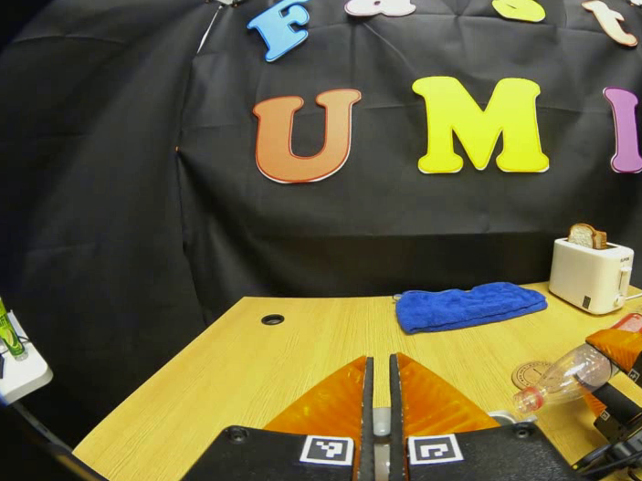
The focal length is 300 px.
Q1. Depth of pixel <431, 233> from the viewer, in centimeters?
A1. 63.6 centimetres

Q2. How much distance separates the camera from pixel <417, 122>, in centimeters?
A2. 62.5 centimetres

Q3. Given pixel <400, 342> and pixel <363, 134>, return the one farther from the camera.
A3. Pixel <363, 134>

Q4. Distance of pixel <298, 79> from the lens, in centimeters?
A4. 71.3 centimetres

